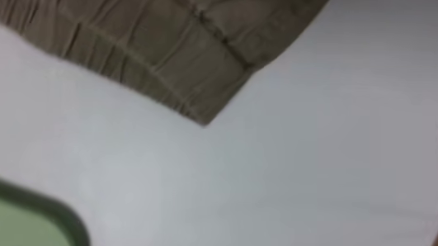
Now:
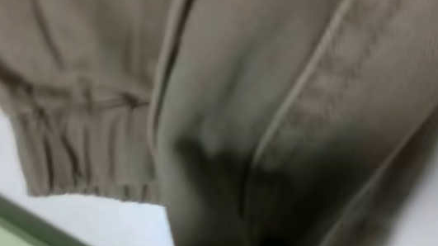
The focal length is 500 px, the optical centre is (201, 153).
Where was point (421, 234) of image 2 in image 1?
[243, 108]
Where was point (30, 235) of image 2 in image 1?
out of view
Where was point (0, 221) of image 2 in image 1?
out of view
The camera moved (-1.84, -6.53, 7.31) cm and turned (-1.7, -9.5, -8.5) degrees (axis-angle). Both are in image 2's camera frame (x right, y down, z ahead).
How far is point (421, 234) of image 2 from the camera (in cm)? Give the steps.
In image 1: (243, 108)
Lens distortion: small
Without the rotation = (243, 108) rotated by (1.7, 9.5, 8.5) degrees = (336, 105)
Parallax in y = 105 - 234 = -129 px
Pixels from centre = 105 - 153 = -48 px
Depth = (focal length * move down - pixels from centre * move ahead) / parallax = (500 * (-6.53) - (-48) * 7.31) / (-129) = (-3265 - (-350.88)) / (-129) = -2914.12 / (-129) = 22.6 cm
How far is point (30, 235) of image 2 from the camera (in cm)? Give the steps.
In image 1: out of view, so can't triangulate
Depth by eye ≈ 29.6 cm
